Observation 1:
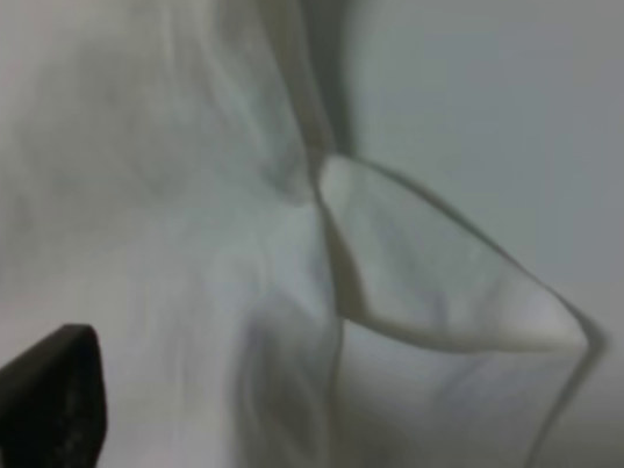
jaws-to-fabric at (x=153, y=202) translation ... 5.3 centimeters left, 0.5 centimeters up, 6.3 centimeters forward
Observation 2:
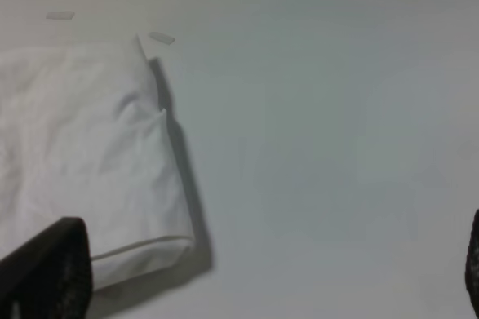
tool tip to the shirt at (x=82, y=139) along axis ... 28.2 centimeters
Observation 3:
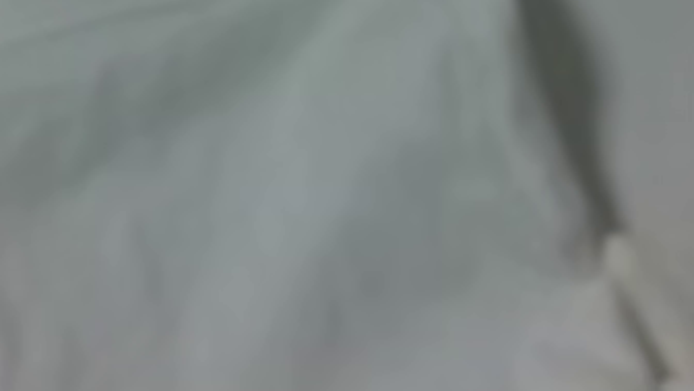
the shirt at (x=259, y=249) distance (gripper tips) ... 20.8 centimeters
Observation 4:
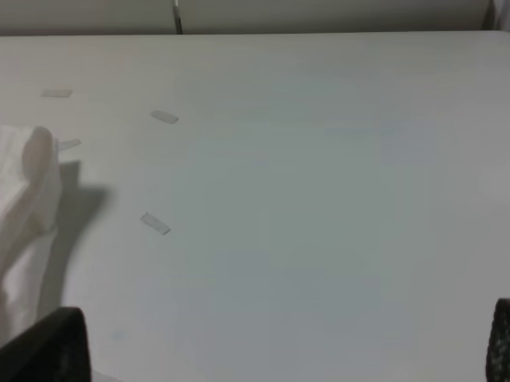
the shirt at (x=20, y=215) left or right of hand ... Left
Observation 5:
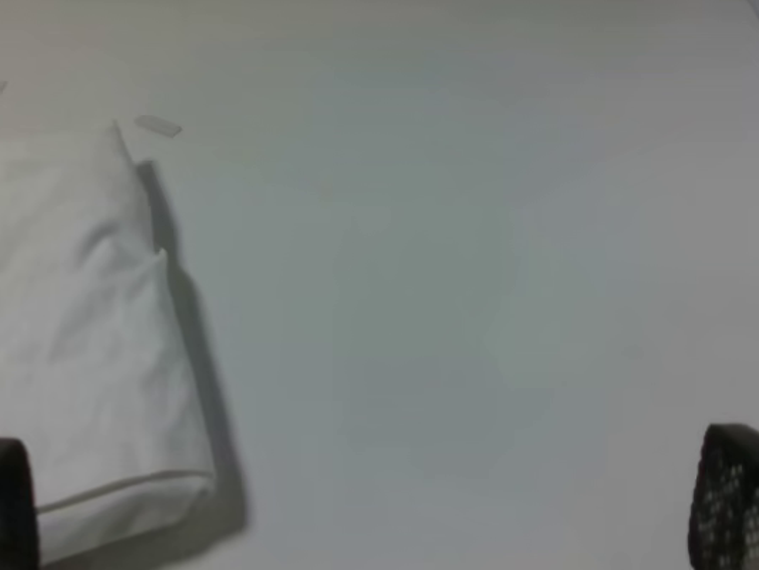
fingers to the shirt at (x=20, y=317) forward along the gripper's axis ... 27.5 centimeters
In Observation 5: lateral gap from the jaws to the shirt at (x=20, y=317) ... 15.1 centimeters left
